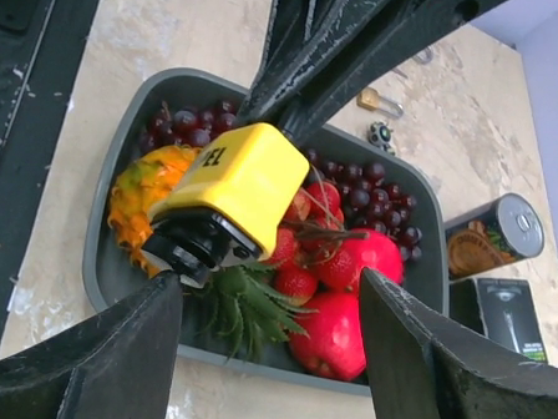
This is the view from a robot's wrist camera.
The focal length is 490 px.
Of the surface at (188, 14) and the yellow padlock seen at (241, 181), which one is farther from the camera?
The more distant is the surface at (188, 14).
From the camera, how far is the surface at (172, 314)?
It's 13.4 centimeters away.
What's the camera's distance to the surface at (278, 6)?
Close to 19.0 centimeters.
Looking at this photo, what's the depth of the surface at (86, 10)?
Depth: 49.7 centimeters.
